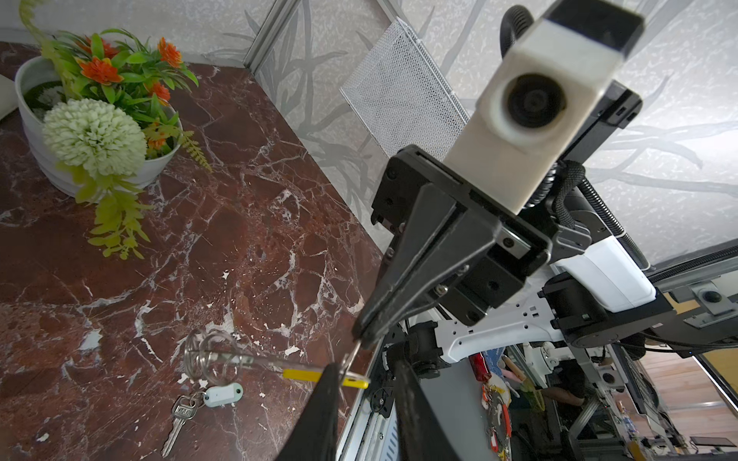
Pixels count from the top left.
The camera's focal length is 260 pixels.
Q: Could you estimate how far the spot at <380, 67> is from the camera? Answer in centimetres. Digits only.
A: 62
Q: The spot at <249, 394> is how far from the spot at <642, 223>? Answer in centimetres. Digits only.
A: 85
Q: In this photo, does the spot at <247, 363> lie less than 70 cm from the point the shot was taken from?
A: yes
